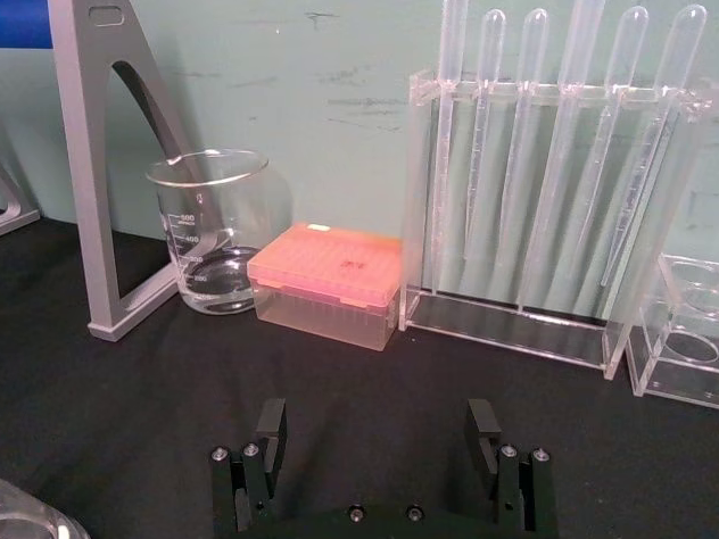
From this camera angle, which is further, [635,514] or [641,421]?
[641,421]

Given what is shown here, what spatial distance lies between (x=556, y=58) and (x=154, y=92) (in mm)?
292

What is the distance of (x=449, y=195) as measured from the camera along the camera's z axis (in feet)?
1.17

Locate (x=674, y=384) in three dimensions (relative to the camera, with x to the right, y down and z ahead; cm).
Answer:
(20.4, 7.5, 28.9)

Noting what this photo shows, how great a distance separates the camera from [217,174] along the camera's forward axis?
38.3cm

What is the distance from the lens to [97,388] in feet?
1.00

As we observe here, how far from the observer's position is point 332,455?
0.26m

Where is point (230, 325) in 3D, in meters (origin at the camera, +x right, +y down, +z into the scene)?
(-0.105, 0.046, 0.362)

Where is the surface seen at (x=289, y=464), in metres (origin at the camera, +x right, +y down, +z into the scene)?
(-0.040, 0.111, 0.252)

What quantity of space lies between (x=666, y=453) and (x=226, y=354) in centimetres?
28.7

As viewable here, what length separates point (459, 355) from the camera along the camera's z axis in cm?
32.8

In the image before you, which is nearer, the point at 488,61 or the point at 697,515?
the point at 697,515

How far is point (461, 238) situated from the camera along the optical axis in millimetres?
371

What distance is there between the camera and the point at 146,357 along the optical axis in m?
0.33

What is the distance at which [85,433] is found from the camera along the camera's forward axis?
27.2 centimetres

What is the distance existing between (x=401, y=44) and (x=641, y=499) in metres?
0.32

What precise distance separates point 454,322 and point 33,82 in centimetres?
49.1

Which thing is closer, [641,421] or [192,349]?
[641,421]

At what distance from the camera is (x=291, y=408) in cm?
28.7

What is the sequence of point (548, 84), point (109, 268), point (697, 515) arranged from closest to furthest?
point (697, 515) < point (548, 84) < point (109, 268)

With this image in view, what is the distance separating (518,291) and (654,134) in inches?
5.92

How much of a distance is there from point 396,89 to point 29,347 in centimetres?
34.5

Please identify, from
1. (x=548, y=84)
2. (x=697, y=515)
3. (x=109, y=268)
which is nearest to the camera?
(x=697, y=515)
